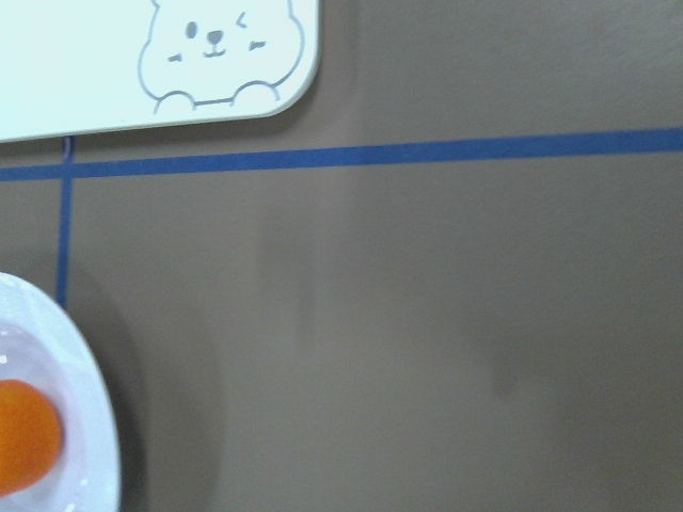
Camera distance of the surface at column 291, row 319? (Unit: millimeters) 269 millimeters
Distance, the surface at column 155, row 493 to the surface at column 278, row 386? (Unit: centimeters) 11.1 centimeters
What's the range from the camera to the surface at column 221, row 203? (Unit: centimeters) 28.9 centimeters
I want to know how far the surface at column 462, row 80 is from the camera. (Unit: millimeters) 239 millimeters
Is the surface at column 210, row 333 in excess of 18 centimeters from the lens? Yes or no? Yes
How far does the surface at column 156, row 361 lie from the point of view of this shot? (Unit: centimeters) 30.3 centimeters
